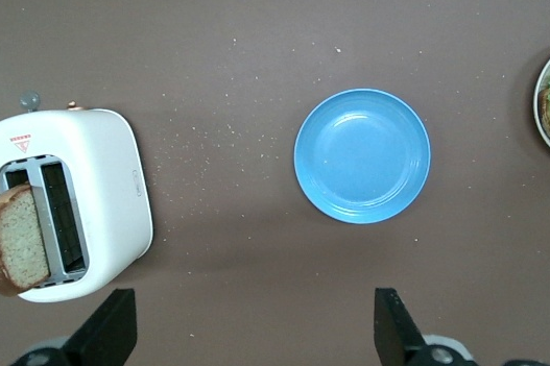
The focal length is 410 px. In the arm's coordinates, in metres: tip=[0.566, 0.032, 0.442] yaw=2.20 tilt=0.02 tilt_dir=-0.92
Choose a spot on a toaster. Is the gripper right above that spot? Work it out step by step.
Toaster: pixel (101, 160)
Spot straight below the gripper: (282, 159)
Offset right in the image ≈ -0.215 m
Offset up in the image ≈ 0.019 m
Image right, in the arm's axes = (cos(yaw), sin(yaw)) = (cos(2.20), sin(2.20)) = (-0.589, 0.808)
Image up, in the arm's axes = (-sin(yaw), cos(yaw)) = (-0.808, -0.589)
Move = offset right × image right + offset up × image up = -0.215 × (-0.589, 0.808) + 0.019 × (-0.808, -0.589) = (0.111, -0.185) m
Target = tip + move = (0.566, 0.032) + (0.111, -0.185) = (0.677, -0.153) m
Length of the move = √(0.111² + (-0.185)²) = 0.216 m
Lined up (within 0.02 m)? 0.216 ≥ 0.02, so no
